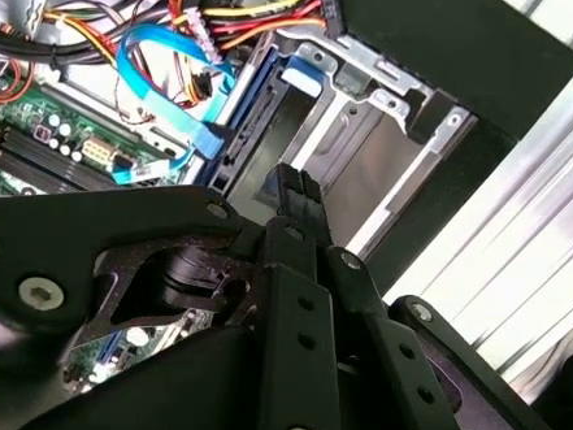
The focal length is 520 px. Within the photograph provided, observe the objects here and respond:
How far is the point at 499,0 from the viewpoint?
18.4 cm

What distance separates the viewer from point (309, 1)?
6.94 inches

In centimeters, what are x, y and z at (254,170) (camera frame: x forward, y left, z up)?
(23.3, 1.5, 2.0)

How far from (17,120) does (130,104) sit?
0.276ft

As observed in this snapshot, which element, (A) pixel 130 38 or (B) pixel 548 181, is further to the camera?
(B) pixel 548 181

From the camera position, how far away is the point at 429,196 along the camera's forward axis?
21.5 cm

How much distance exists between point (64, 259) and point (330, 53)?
155mm

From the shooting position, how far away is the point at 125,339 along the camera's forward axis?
451 millimetres

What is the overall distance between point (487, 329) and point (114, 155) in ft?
1.143

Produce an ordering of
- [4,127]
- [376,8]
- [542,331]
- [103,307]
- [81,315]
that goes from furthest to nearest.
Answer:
[542,331]
[4,127]
[376,8]
[103,307]
[81,315]

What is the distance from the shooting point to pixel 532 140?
15.12 inches

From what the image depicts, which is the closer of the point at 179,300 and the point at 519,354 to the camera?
the point at 179,300

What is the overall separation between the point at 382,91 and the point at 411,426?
157mm

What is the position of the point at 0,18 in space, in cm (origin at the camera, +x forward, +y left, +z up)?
(29.2, 16.7, 11.5)

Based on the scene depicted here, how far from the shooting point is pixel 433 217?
0.719 feet

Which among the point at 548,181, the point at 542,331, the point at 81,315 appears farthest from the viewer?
the point at 542,331

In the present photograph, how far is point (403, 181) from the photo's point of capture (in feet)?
0.719

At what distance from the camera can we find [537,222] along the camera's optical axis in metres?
0.413

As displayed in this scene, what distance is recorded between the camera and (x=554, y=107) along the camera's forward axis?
37.3cm

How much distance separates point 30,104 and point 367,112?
240 millimetres

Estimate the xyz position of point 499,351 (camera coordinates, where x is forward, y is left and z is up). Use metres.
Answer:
(0.472, -0.193, -0.124)
